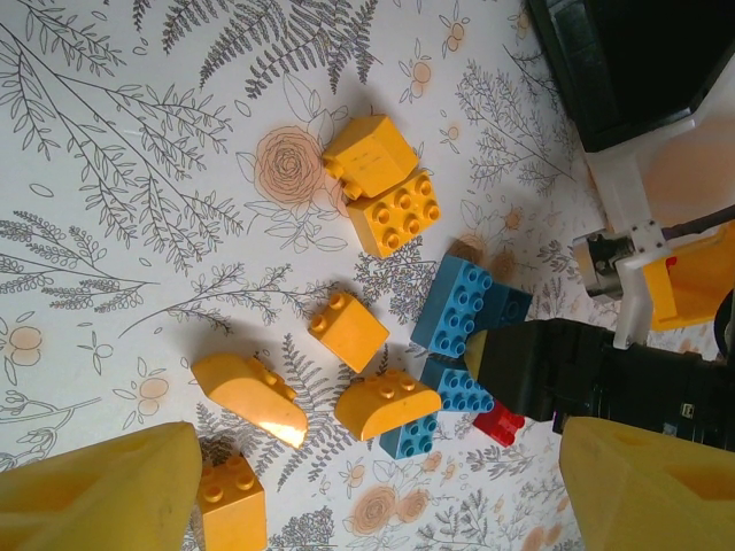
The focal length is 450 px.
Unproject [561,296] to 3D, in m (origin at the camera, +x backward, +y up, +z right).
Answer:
(-0.399, -0.018, 0.170)

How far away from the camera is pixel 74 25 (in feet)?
0.55

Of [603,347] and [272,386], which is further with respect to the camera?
[603,347]

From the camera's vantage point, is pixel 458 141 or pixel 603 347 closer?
pixel 603 347

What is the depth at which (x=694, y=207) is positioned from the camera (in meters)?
0.38

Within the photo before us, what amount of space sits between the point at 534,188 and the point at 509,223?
0.04 metres

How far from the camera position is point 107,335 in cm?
20.1

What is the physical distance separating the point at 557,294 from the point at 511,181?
12.6 centimetres

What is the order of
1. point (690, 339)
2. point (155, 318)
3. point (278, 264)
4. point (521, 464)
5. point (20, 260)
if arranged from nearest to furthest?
point (20, 260), point (155, 318), point (278, 264), point (521, 464), point (690, 339)

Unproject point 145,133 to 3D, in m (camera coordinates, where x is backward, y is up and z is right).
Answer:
(-0.190, 0.061, -0.097)

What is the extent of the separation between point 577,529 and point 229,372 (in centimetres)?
53.2

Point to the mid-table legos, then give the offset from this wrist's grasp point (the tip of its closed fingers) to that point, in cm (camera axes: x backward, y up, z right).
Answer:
(389, 212), offset (-15.0, 6.9, 0.8)

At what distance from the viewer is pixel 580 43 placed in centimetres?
27.5

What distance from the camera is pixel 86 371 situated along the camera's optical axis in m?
0.20

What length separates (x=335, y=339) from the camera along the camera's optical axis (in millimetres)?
253

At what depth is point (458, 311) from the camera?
29.9 cm

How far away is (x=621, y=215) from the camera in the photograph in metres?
0.36

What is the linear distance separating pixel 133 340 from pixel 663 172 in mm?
459
